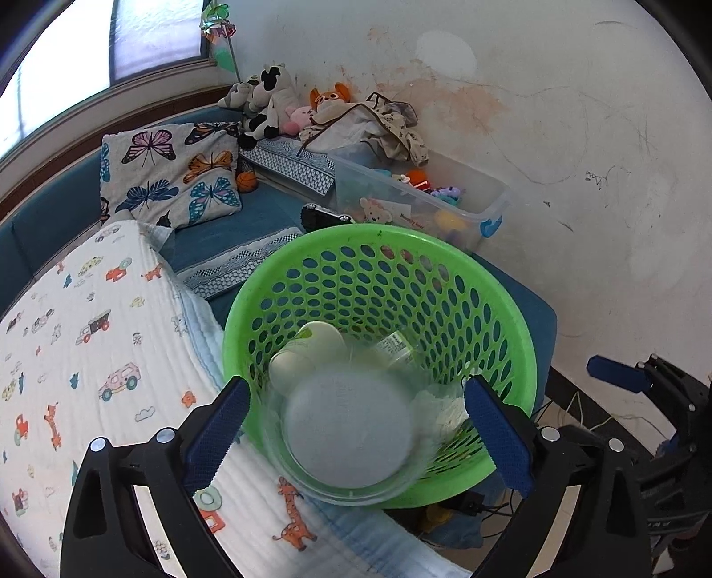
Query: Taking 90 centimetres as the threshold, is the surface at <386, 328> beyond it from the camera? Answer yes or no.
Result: No
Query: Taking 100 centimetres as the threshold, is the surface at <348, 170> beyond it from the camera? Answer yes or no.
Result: No
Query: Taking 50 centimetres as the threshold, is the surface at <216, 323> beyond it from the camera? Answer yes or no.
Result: No
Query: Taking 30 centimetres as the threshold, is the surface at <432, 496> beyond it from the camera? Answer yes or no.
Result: No
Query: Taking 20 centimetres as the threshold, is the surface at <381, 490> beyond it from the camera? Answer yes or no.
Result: No
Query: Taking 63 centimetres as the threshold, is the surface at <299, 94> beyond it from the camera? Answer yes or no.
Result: Yes
